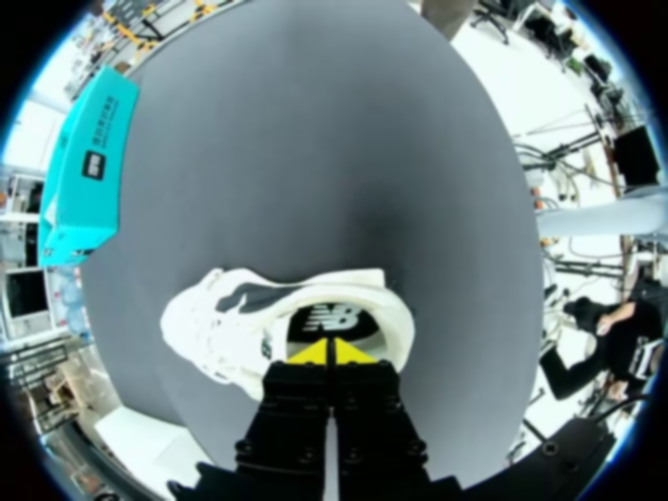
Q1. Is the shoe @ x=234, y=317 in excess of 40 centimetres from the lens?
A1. no

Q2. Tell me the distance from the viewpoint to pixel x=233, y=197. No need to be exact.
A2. Maybe 25 centimetres.

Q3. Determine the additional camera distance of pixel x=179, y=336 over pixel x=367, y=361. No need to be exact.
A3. I'd say 10 centimetres.

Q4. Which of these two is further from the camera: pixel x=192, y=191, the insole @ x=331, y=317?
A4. Pixel x=192, y=191.

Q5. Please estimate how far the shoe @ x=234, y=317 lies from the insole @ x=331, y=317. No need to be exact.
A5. They're about 9 centimetres apart.

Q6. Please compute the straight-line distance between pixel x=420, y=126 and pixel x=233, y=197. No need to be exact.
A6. Close to 26 centimetres.

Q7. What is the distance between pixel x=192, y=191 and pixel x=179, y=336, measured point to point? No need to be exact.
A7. About 19 centimetres apart.

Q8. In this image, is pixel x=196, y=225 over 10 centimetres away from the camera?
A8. yes

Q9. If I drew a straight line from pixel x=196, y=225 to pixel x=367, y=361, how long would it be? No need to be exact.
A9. The distance is about 27 centimetres.

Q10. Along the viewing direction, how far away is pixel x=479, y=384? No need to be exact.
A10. Looks like 24 centimetres.

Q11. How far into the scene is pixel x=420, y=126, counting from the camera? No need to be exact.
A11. Its depth is about 23 centimetres.

